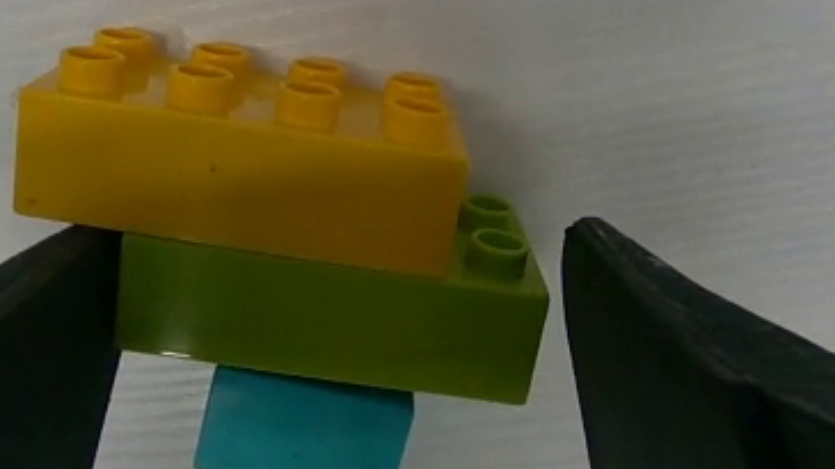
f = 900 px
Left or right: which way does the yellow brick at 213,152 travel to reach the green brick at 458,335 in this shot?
Right.
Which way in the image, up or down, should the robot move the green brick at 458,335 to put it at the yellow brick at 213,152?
Up.
